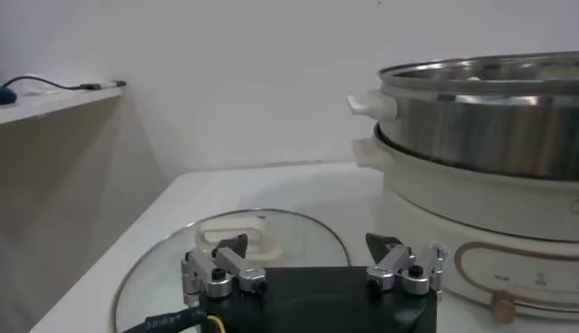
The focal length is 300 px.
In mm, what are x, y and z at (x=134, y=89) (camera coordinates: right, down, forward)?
(-340, -172, 636)

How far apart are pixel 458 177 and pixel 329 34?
42.8cm

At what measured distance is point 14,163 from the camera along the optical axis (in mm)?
701

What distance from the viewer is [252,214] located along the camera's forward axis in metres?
0.494

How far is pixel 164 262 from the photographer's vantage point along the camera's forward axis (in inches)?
15.81

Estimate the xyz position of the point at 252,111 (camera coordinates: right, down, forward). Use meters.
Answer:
(-0.086, -0.125, 0.649)

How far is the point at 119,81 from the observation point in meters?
0.626

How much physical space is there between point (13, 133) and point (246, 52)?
0.572 m

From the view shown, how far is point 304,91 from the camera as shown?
0.628 metres

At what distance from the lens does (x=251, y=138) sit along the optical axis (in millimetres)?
674

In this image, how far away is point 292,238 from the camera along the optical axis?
0.426m

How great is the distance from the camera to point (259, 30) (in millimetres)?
583

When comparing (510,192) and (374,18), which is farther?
(374,18)

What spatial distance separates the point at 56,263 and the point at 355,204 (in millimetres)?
848

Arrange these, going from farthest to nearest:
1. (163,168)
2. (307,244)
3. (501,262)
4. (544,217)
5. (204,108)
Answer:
(163,168) → (204,108) → (307,244) → (501,262) → (544,217)

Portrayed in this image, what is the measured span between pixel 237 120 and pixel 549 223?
1.823ft

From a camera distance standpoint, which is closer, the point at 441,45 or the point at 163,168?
the point at 441,45

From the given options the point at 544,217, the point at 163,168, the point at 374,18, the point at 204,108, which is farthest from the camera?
the point at 163,168

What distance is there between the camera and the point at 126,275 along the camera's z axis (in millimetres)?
384

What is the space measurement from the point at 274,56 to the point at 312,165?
9.68 inches

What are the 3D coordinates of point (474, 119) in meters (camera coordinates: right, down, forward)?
(0.144, -0.039, 0.234)

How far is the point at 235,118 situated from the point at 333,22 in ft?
0.922

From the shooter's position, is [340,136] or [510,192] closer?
[510,192]
